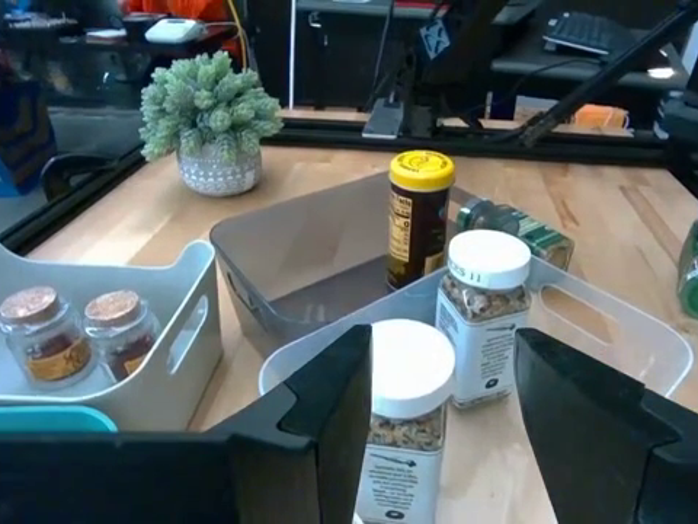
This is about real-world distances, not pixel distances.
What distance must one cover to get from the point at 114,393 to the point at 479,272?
0.18 metres

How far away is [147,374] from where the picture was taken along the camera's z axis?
23.6cm

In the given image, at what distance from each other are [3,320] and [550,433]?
1.081 ft

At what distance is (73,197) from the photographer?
540 millimetres

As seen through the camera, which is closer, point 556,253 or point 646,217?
point 556,253

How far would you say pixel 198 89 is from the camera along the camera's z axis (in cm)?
49.2

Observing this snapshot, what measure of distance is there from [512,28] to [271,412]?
104.3cm

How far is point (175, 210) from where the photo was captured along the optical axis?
0.54 meters

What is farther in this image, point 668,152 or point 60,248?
point 668,152

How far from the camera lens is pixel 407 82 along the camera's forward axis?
24.94 inches

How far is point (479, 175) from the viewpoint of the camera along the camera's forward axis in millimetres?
602

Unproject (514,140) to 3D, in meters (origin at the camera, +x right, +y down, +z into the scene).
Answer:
(0.236, -0.173, 0.655)

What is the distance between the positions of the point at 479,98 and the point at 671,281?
2.013 ft

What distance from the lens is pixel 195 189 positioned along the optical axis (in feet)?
1.80

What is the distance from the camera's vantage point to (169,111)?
49.6 cm

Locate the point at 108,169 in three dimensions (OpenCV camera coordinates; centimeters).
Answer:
(-28.7, -11.1, 59.0)

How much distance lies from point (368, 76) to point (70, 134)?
2668mm

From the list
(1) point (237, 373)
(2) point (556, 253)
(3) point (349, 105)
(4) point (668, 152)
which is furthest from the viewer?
(3) point (349, 105)

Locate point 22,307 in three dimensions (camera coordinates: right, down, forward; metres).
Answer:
(-0.198, 0.028, 0.304)

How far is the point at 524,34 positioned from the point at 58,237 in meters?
0.98

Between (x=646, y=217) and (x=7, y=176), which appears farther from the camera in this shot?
(x=7, y=176)

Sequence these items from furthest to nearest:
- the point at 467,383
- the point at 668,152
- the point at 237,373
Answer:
the point at 668,152
the point at 237,373
the point at 467,383

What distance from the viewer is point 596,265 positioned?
0.43 m
